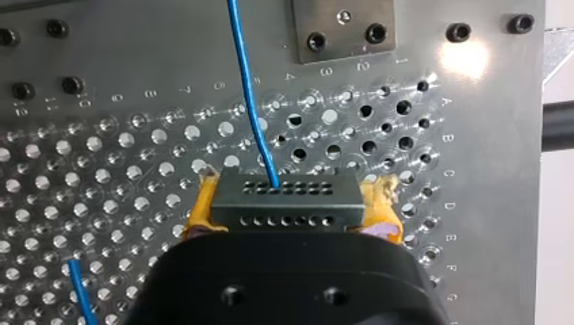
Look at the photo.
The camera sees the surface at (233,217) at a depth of 115 mm.
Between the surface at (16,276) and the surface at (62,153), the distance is 98 mm.
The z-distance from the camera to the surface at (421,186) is 233 mm.
